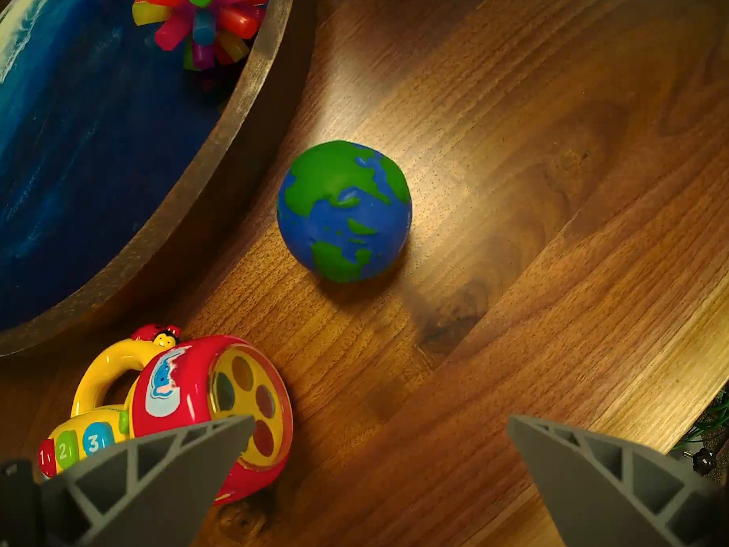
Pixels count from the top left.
In the real world, how wide is the globe ball (centimetres)? Format: JSON
Answer: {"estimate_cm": 6}
How far into the scene is the globe ball, counting from the camera (centimetres)? Format: JSON
Answer: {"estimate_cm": 15}
please estimate depth for the red-yellow flashlight toy
I need it in centimetres. Format: JSON
Answer: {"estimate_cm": 15}
